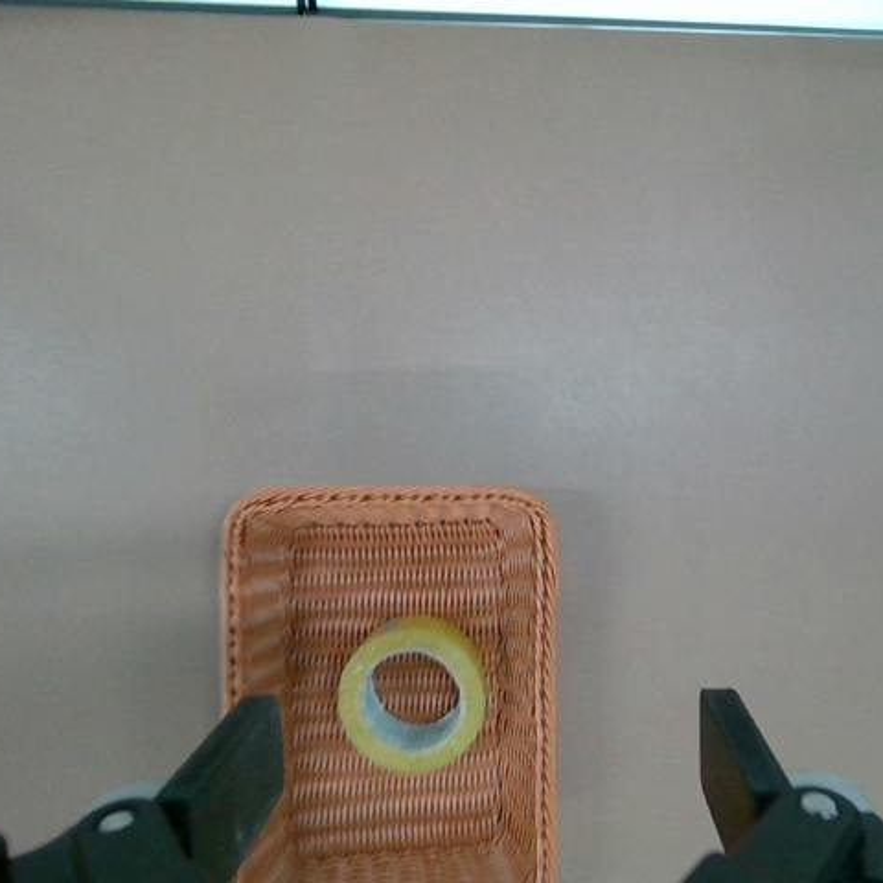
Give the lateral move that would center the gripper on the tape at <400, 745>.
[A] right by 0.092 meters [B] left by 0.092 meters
[B] left by 0.092 meters
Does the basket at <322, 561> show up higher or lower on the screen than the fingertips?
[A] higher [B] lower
[A] higher
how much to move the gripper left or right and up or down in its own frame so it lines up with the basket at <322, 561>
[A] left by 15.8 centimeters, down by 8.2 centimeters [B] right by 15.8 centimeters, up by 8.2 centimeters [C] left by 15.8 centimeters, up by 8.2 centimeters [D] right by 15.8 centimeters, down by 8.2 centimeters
[A] left by 15.8 centimeters, down by 8.2 centimeters
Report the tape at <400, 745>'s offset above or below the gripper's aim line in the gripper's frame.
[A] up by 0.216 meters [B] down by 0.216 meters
[B] down by 0.216 meters
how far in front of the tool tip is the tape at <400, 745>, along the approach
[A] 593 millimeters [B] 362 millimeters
[B] 362 millimeters
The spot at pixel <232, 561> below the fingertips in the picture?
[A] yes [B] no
[B] no
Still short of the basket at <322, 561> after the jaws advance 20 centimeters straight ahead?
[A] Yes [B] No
[A] Yes
